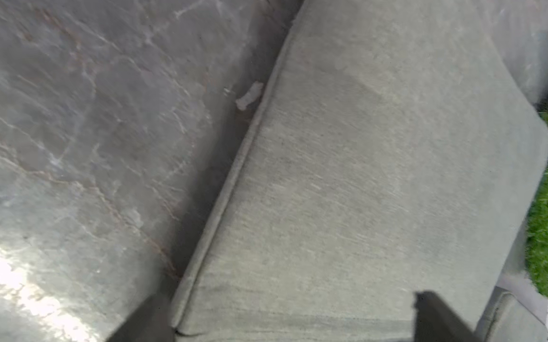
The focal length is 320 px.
Can you measure the surface at [526, 286] to the surface at [37, 322]? Give it in m. No need to be exact.
Going straight from the surface at [526, 286] to the surface at [37, 322] covers 0.72 m.
The surface at [93, 167] is how far from the surface at [312, 280]? Give it in m. No need to be exact.
In the real scene, the surface at [312, 280] and the surface at [93, 167] are separated by 0.12 m, point to point.
Depth estimate for the surface at [526, 286], please. Give it in m. No need to be exact.
In camera coordinates, the surface at [526, 286] has a depth of 0.59 m.
